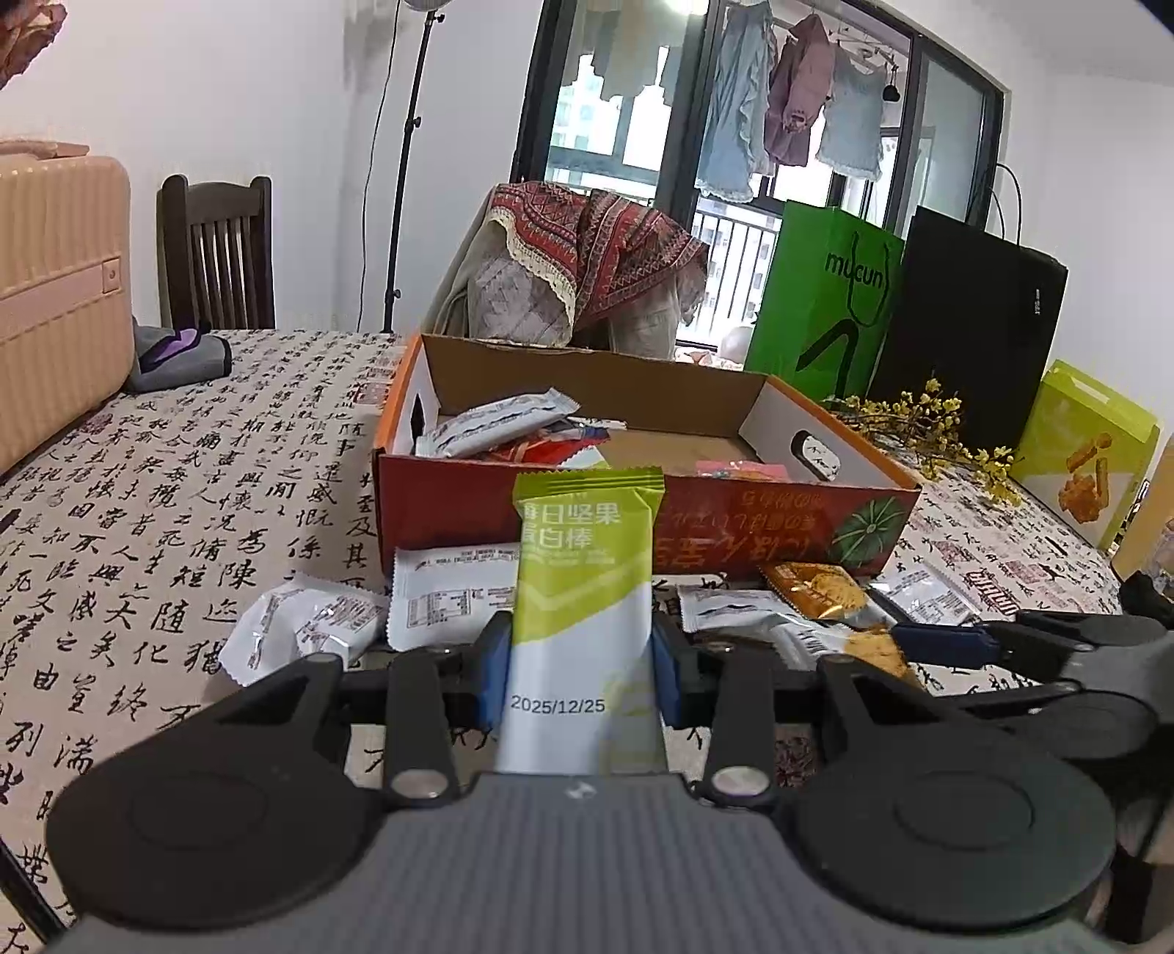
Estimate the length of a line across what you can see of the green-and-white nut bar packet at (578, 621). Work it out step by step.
Real span ~ 3.5 cm
Endpoints: (512, 622), (651, 621)
Apparent span = sqrt((651 - 512)**2 + (622 - 621)**2) = 139 px
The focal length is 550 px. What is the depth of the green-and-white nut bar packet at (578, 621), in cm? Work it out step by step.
Depth = focal length * real span / apparent span = 550 * 3.5 / 139 = 13.8 cm
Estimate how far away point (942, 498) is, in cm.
49.4
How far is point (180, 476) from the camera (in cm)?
29.9
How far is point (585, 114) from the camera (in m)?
2.330
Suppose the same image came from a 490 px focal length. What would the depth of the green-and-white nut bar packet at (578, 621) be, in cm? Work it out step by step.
Depth = focal length * real span / apparent span = 490 * 3.5 / 139 = 12.3 cm
